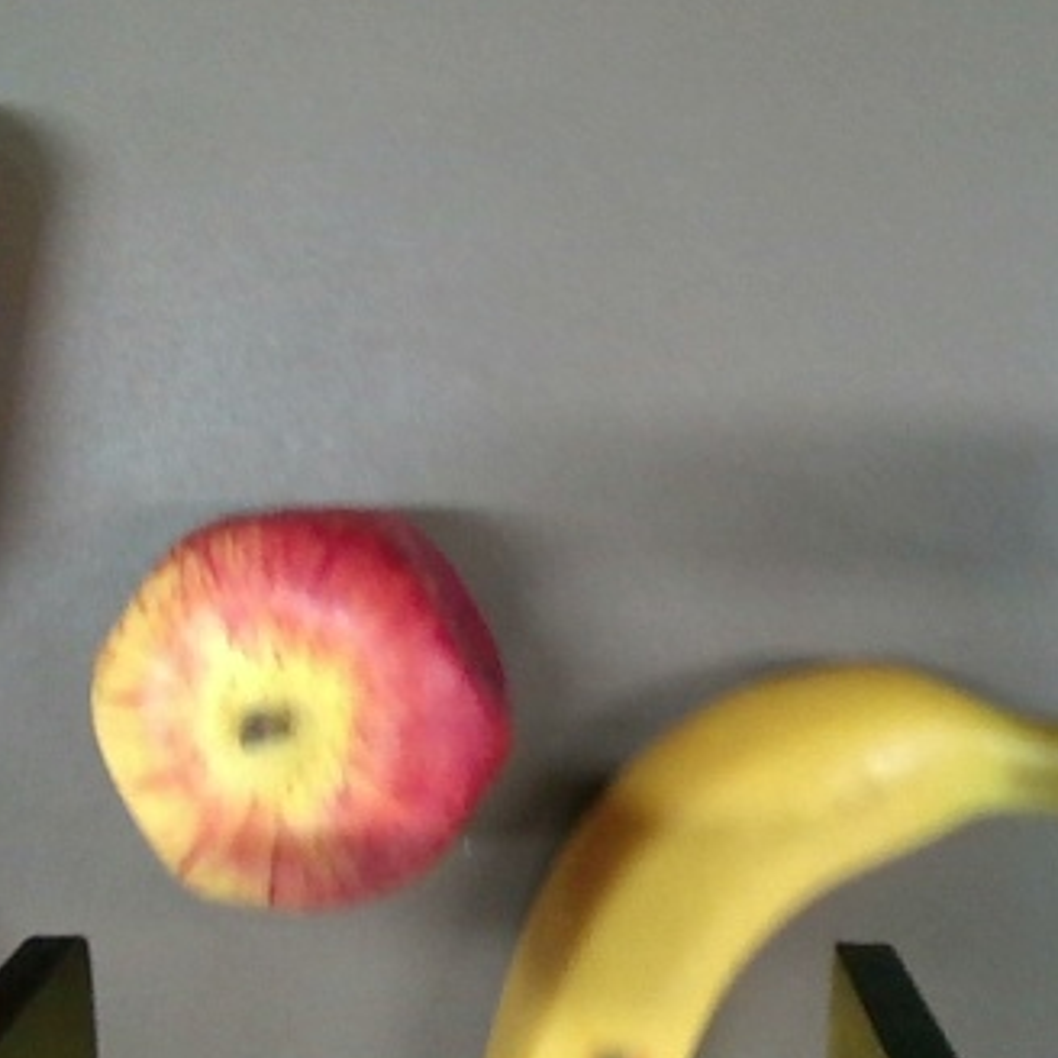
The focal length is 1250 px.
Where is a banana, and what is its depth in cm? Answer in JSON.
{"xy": [811, 775], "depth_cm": 22.6}
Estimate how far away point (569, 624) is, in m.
0.26
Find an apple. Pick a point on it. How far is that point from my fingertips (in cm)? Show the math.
Where the fingertips would meet: at (460, 1012), depth ≈ 16.4 cm
Apple: at (295, 678), depth ≈ 20.0 cm
Forward = object depth - fingertip depth = 20.0 - 16.4 = 3.6 cm
Right of the fingertips ≈ -2.9 cm
Down from the fingertips ≈ -4.0 cm
Total distance = √(forward² + right² + down²) = √(3.6² + (-2.9)² + (-4.0)²) = 6.1 cm
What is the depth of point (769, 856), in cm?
22.6
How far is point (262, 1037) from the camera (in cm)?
26.7
